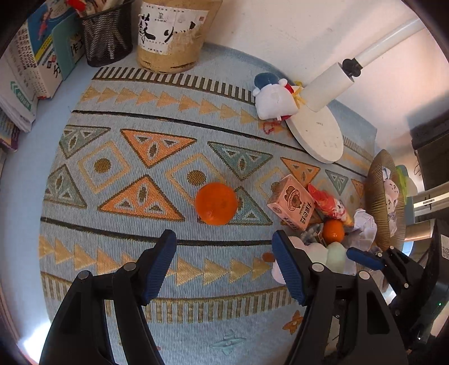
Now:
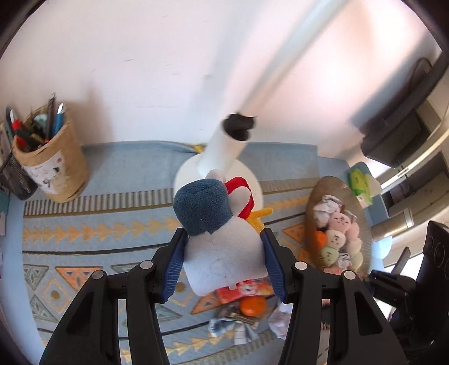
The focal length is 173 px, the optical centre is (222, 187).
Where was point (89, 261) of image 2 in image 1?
[180, 130]
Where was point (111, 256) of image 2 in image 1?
[211, 132]
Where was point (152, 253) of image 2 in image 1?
[257, 144]
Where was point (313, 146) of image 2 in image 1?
[374, 127]
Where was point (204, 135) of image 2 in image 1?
[305, 74]
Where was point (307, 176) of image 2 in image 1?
[366, 150]
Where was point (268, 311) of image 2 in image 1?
hidden
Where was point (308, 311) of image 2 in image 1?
on the gripper
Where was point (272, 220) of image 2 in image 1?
[345, 166]
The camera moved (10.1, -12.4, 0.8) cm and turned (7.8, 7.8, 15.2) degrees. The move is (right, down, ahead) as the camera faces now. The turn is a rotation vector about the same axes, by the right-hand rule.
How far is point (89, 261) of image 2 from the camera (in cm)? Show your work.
Same point in image 1: (180, 130)
Lens distortion: too large to triangulate
Estimated depth ≈ 17.0 cm
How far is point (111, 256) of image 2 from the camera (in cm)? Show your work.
Same point in image 1: (211, 132)
Lens distortion: too large to triangulate
Estimated depth ≈ 18.7 cm
